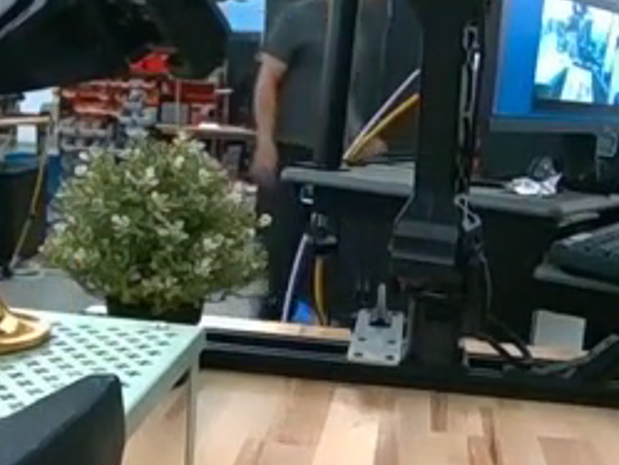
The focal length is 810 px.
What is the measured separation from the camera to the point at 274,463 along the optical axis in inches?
21.46

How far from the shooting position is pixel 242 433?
0.582m

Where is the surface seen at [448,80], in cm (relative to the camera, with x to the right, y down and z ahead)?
(11.3, -12.3, 66.2)

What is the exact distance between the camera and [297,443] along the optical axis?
57.4 centimetres

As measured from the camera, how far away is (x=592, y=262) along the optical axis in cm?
103.3

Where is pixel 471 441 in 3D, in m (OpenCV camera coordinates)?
(0.121, 0.156, 0.593)

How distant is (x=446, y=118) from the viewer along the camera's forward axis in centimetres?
67.0

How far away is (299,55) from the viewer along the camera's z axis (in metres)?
1.686

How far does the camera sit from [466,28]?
0.646 m

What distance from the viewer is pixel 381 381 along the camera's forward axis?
0.710m

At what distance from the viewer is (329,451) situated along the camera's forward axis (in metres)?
0.565

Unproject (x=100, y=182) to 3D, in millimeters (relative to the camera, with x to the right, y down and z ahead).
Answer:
(-189, -44, 734)

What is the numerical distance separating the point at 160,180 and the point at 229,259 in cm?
10.0
